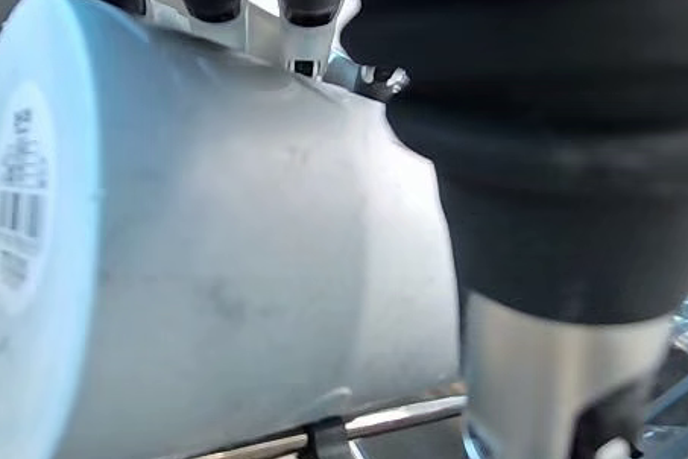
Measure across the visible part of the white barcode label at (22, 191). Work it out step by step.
Physical size ≈ 4.2 cm
Edge pixels: (17, 309), (28, 84)
Apparent size = √((28 - 17)² + (309 - 84)²) = 225 px
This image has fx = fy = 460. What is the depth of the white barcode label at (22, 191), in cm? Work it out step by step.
Depth = focal length × physical size / apparent size = 460 × 4.2 / 225 = 8.6 cm
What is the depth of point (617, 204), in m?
0.054
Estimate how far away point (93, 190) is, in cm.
6.9
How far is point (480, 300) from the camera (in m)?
0.069
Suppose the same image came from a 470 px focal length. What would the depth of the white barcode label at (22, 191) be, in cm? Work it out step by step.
Depth = focal length × physical size / apparent size = 470 × 4.2 / 225 = 8.8 cm
